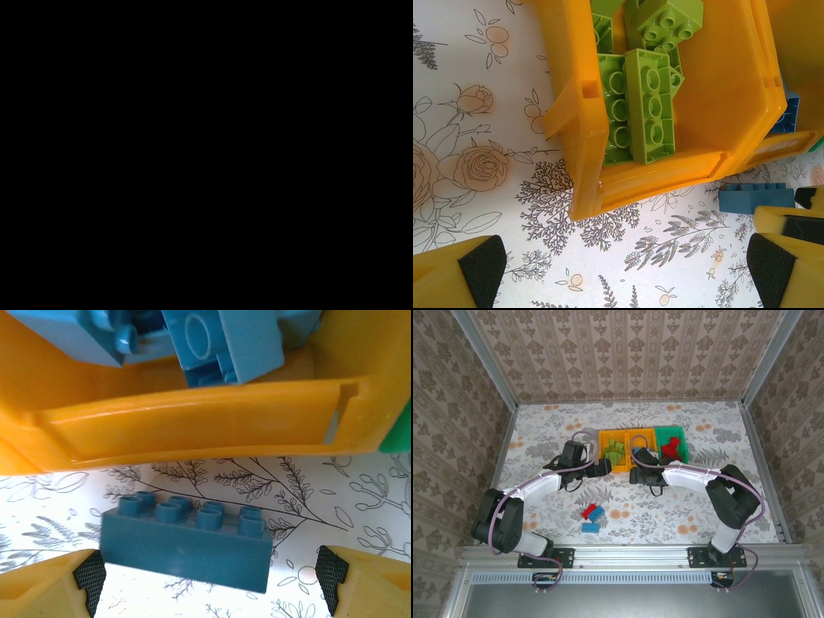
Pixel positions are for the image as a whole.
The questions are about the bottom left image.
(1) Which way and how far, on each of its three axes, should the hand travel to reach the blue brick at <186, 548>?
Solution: 0.009 m to the left, 0.007 m up and 0.001 m back.
